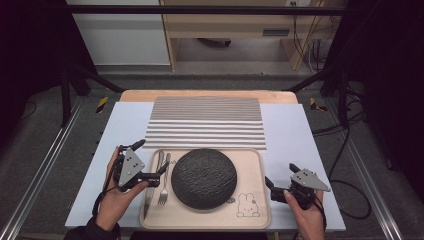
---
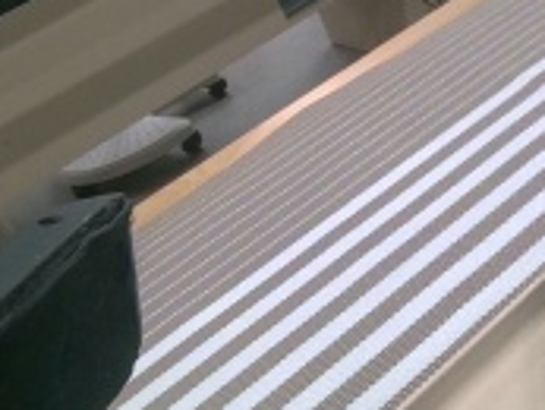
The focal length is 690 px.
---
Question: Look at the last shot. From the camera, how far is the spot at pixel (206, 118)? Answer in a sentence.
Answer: The spot at pixel (206, 118) appears at a camera distance of 2.14 meters.

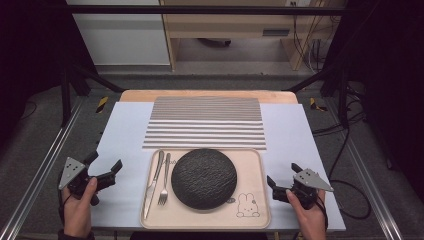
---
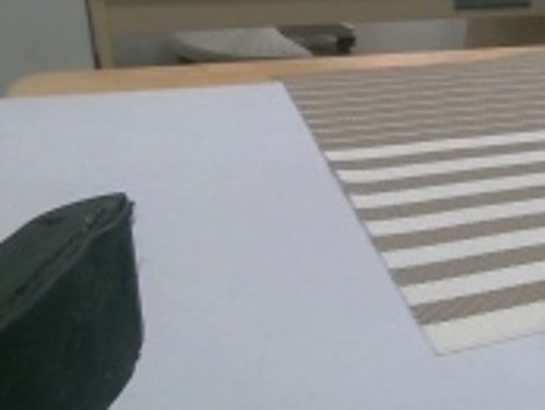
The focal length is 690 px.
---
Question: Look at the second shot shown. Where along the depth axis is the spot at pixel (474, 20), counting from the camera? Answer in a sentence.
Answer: As far as I can tell, the spot at pixel (474, 20) is 0.50 meters from the camera.

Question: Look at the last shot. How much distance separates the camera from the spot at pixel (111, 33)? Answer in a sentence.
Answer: The distance from the camera to the spot at pixel (111, 33) is 1.42 meters.

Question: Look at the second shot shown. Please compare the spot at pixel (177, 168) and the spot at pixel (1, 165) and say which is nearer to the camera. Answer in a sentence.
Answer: The spot at pixel (177, 168) and the spot at pixel (1, 165) differ in depth, and the closer of them is the spot at pixel (1, 165).

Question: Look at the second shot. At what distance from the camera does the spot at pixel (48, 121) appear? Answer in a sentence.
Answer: Seen from the camera, the spot at pixel (48, 121) lies at a depth of 1.41 meters.

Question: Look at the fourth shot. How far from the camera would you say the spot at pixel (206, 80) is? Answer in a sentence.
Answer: The camera is separated from the spot at pixel (206, 80) by 0.49 meters.

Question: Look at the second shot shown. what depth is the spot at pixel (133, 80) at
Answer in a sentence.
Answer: The distance between the lens and the spot at pixel (133, 80) is 1.46 meters.

